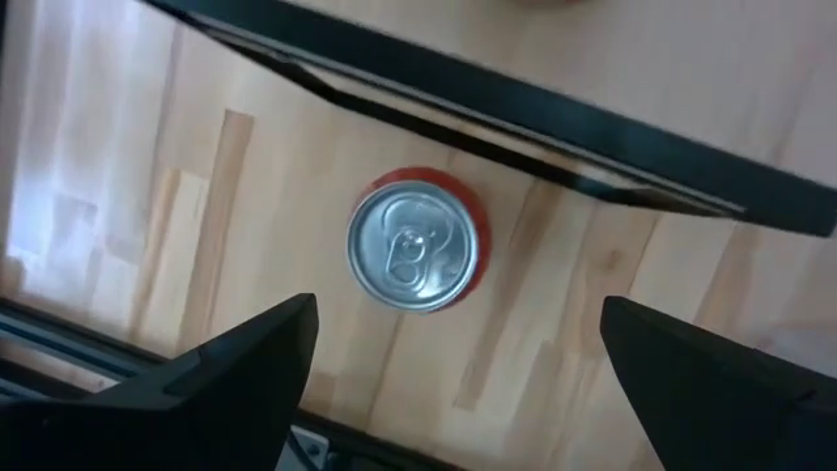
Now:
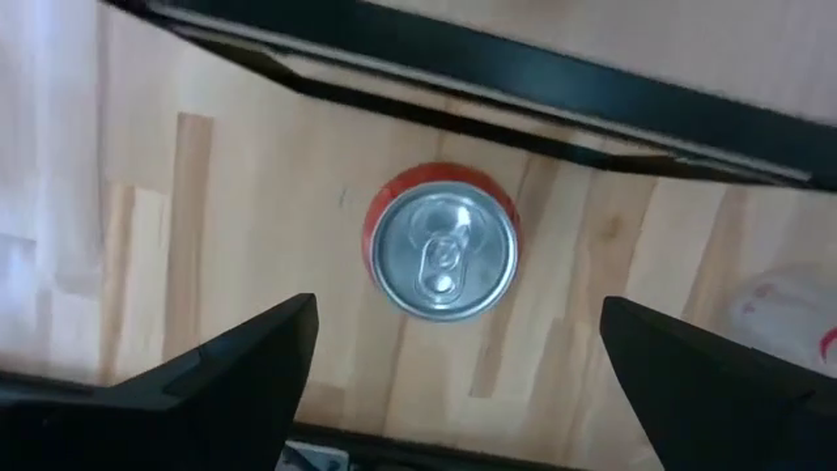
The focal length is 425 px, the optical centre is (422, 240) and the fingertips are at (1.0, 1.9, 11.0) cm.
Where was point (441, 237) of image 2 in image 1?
[410, 231]
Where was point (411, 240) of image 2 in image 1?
[384, 230]
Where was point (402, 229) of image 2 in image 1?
[377, 220]
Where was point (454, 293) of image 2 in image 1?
[417, 285]
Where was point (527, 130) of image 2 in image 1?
[536, 156]
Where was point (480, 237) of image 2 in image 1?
[445, 236]
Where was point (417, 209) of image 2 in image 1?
[393, 204]
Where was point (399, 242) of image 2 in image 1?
[373, 232]
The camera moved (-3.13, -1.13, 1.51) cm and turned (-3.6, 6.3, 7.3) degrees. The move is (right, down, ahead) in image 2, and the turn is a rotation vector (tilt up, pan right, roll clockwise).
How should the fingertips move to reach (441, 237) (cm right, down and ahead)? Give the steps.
Match in image 1: (410, 231)
Lens distortion: small
Corrected for the turn = (410, 231) rotated by (3.6, -6.3, -7.3) degrees = (360, 209)
Disparity in x = 360 - 441 = -81 px
Pixels from centre = 360 - 422 = -62 px
Depth = (focal length × move right - pixels from centre × move ahead) / disparity = (425 × (-3.13) - (-62) × 1.51) / (-81) = (-1330.25 - (-93.62)) / (-81) = -1236.63 / (-81) = 15.3 cm
Right of the camera = (x - centre x) × depth / focal length = (441 - 422) × 15.3 / 425 = 0.7 cm
Down from the camera = (y - centre y) × depth / focal length = (237 - 240) × 15.3 / 425 = -0.1 cm
From the fingertips = (right, down, depth) - fingertips = (0.7, -0.1, 15.3) - (1.0, 1.9, 11.0) = (-0.3, -2.0, 4.3) cm
Would closing now pinch that exact spot? no
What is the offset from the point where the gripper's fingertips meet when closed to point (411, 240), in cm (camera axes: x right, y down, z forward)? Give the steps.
Match in image 1: (384, 230)
Lens distortion: small
Corrected for the turn = (384, 230) rotated by (3.6, -6.3, -7.3) degrees = (333, 211)
Disparity in x = 333 - 411 = -78 px
Pixels from centre = 333 - 422 = -89 px
Depth = (focal length × move right - pixels from centre × move ahead) / disparity = (425 × (-3.13) - (-89) × 1.51) / (-78) = (-1330.25 - (-134.39)) / (-78) = -1195.86 / (-78) = 15.3 cm
Right of the camera = (x - centre x) × depth / focal length = (411 - 422) × 15.3 / 425 = -0.4 cm
Down from the camera = (y - centre y) × depth / focal length = (240 - 240) × 15.3 / 425 = 0.0 cm
From the fingertips = (right, down, depth) - fingertips = (-0.4, 0.0, 15.3) - (1.0, 1.9, 11.0) = (-1.4, -1.9, 4.3) cm
Would closing now pinch that exact spot? no
